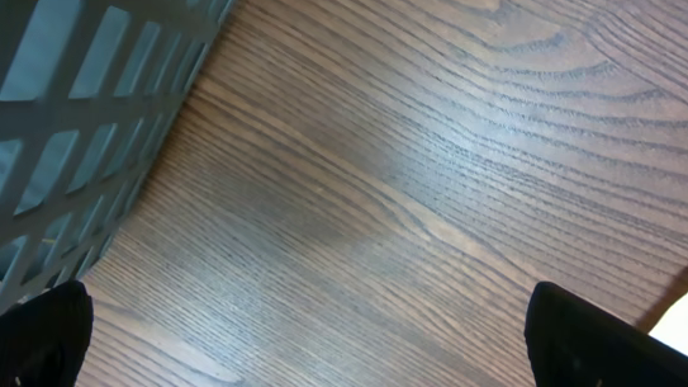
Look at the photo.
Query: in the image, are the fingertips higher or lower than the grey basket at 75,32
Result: In the image, the fingertips appear lower than the grey basket at 75,32.
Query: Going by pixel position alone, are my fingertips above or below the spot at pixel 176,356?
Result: The fingertips appear above the spot at pixel 176,356 in the picture.
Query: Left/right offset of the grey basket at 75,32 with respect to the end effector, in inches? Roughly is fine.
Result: Roughly 2 in left.
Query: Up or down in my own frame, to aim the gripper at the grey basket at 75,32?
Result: Go up.
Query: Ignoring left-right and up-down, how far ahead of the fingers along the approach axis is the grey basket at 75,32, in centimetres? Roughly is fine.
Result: About 3 cm, forward only.
